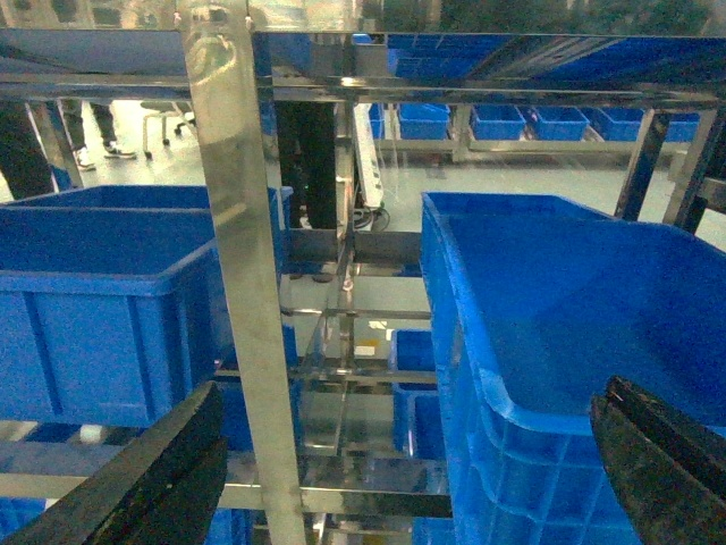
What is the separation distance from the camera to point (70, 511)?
0.063m

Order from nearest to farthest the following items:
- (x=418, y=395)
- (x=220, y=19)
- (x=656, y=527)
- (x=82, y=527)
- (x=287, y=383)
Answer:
(x=82, y=527), (x=656, y=527), (x=220, y=19), (x=287, y=383), (x=418, y=395)

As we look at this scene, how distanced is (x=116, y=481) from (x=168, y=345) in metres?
0.414

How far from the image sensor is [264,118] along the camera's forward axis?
0.262 meters

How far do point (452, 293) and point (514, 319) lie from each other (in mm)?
279

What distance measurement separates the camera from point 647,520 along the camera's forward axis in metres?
0.087

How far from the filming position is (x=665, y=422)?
0.081 meters

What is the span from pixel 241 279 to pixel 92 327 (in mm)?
226

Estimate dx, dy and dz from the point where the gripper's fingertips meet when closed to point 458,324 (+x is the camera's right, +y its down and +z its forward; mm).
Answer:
(62, 15, 293)

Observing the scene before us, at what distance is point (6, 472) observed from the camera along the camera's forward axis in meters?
0.434

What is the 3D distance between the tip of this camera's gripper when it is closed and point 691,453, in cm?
5.0

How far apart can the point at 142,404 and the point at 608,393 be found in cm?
47.2

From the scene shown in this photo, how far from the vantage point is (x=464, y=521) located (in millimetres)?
330

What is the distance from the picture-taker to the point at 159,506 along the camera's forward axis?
7.3 cm

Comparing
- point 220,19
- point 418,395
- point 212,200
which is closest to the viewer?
point 220,19

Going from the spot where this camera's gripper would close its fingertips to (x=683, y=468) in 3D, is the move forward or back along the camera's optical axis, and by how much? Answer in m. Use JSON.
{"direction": "back", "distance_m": 0.023}

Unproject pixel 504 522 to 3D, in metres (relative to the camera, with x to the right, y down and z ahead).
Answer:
(0.080, 0.153, 0.287)

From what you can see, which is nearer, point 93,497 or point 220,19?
point 93,497

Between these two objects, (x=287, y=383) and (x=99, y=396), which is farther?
(x=99, y=396)

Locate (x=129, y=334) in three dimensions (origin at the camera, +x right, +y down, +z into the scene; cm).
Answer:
(-23.2, 5.1, 42.8)

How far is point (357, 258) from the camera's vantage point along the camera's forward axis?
44.29 inches

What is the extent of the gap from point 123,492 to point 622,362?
64.8cm

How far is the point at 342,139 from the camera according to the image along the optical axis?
957 millimetres

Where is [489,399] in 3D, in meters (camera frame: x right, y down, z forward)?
(0.065, 0.068, 0.263)

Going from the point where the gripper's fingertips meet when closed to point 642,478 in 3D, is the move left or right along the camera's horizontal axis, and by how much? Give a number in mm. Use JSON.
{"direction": "right", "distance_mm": 42}

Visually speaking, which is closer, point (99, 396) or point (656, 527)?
point (656, 527)

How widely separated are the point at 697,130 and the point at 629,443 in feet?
3.437
